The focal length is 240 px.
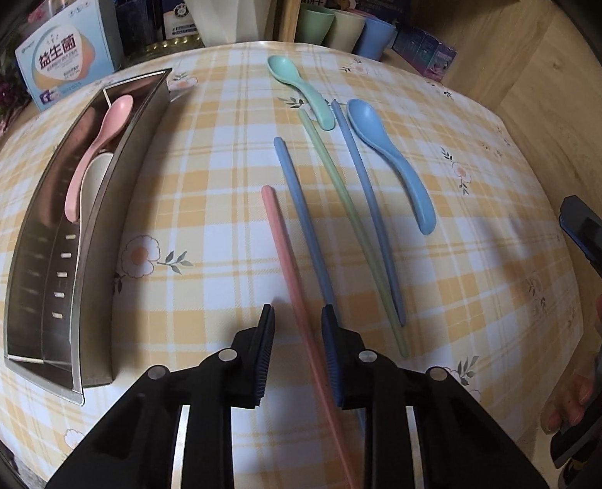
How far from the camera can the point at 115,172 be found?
0.11 m

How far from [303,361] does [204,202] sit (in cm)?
12.0

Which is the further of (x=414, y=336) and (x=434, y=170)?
(x=434, y=170)

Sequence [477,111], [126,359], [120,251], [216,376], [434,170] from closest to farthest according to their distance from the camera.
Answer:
[216,376], [126,359], [120,251], [434,170], [477,111]

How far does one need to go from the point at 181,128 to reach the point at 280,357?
0.682 feet

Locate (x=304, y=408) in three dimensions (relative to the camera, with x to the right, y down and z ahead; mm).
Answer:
(2, 91, 109)

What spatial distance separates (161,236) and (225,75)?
231 mm

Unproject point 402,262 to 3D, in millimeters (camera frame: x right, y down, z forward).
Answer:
(72, 12, 158)

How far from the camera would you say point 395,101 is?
0.26 meters

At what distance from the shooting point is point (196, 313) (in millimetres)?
122

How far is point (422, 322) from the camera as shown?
141 millimetres

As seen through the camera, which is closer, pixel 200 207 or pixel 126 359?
pixel 126 359

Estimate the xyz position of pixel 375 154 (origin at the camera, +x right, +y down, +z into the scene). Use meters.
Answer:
(0.069, -0.084, 0.202)

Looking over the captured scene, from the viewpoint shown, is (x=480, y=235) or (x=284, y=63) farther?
(x=284, y=63)

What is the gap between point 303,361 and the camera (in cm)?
12.1

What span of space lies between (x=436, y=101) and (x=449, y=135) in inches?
4.55

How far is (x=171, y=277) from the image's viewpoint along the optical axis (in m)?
0.13

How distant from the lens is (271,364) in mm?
118

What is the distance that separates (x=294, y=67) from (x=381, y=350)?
307 mm

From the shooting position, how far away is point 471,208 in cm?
20.0

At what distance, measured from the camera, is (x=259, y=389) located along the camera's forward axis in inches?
2.71

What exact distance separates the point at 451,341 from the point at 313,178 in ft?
0.53

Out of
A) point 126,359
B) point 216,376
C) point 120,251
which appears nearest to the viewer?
point 216,376
